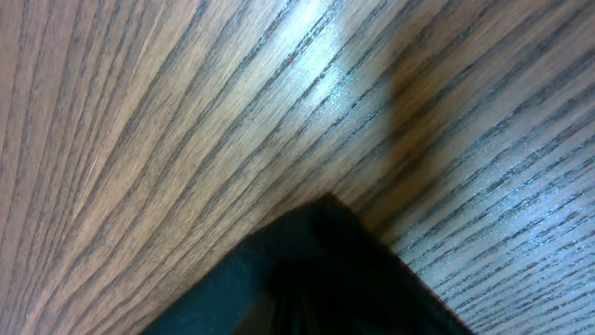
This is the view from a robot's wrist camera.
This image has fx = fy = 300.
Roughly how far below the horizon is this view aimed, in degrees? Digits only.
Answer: 64
